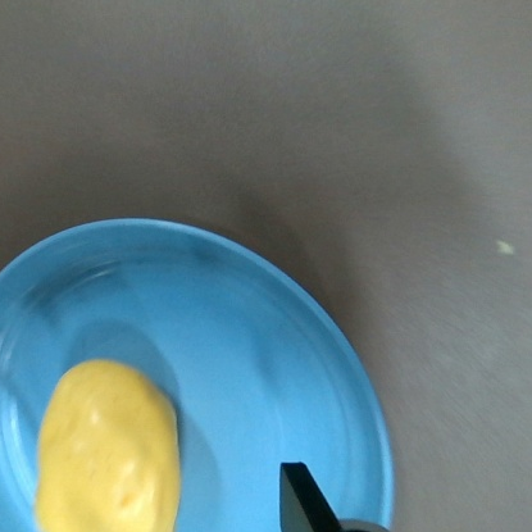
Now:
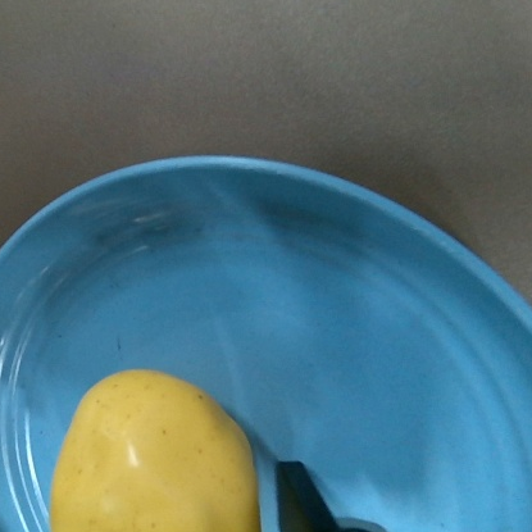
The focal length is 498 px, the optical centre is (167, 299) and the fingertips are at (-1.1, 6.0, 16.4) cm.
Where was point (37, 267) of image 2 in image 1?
[27, 286]
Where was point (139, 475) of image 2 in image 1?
[98, 427]
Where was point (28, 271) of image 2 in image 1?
[20, 289]
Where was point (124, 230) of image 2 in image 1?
[89, 261]
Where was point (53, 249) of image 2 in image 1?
[39, 273]
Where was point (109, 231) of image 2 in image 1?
[78, 262]
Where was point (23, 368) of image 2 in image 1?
[12, 360]
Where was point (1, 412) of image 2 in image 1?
out of view
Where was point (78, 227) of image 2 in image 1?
[58, 257]
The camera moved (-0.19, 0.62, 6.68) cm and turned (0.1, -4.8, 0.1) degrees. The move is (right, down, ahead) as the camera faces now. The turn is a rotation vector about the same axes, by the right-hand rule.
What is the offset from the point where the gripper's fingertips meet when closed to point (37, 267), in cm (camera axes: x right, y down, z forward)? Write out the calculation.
Match in image 1: (27, 286)
Lens distortion: small
Corrected for the turn = (27, 286) rotated by (-0.1, 4.8, -0.1) degrees = (71, 287)
Parallax in x = 71 - 37 = 34 px
Pixels from centre = 71 - 167 = -96 px
Depth = (focal length × move right - pixels from centre × move ahead) / parallax = (498 × (-0.19) - (-96) × 6.68) / 34 = (-94.62 - (-641.28)) / 34 = 546.66 / 34 = 16.1 cm
Right of the camera = (x - centre x) × depth / focal length = (37 - 167) × 16.1 / 498 = -4.2 cm
Down from the camera = (y - centre y) × depth / focal length = (267 - 299) × 16.1 / 498 = -1.0 cm
From the fingertips = (right, down, depth) - fingertips = (-4.2, -1.0, 16.1) - (-1.1, 6.0, 16.4) = (-3.1, -7.0, -0.3) cm
Between the fingers? no
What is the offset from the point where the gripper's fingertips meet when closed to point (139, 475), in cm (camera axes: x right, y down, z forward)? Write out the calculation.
Match in image 1: (98, 427)
Lens distortion: small
Corrected for the turn = (98, 427) rotated by (-0.1, 4.8, -0.1) degrees = (140, 427)
Parallax in y = 427 - 475 = -48 px
Pixels from centre = 427 - 299 = 128 px
Depth = (focal length × move down - pixels from centre × move ahead) / parallax = (498 × 0.62 - 128 × 6.68) / (-48) = (308.76 - 855.04) / (-48) = -546.28 / (-48) = 11.4 cm
Right of the camera = (x - centre x) × depth / focal length = (139 - 167) × 11.4 / 498 = -0.6 cm
Down from the camera = (y - centre y) × depth / focal length = (475 - 299) × 11.4 / 498 = 4.0 cm
From the fingertips = (right, down, depth) - fingertips = (-0.6, 4.0, 11.4) - (-1.1, 6.0, 16.4) = (0.5, -2.0, -5.0) cm
Between the fingers? no
